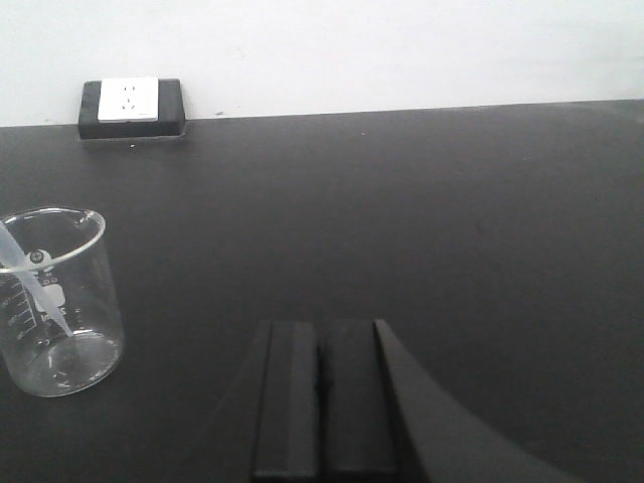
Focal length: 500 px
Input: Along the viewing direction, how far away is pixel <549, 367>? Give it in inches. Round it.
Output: 13 in
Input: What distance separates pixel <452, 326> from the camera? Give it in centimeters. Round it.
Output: 36 cm
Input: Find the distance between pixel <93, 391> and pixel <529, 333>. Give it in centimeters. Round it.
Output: 29 cm
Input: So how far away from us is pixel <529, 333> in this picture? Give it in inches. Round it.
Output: 14 in
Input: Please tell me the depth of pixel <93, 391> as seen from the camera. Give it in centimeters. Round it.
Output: 31 cm
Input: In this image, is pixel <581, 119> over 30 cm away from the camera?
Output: yes
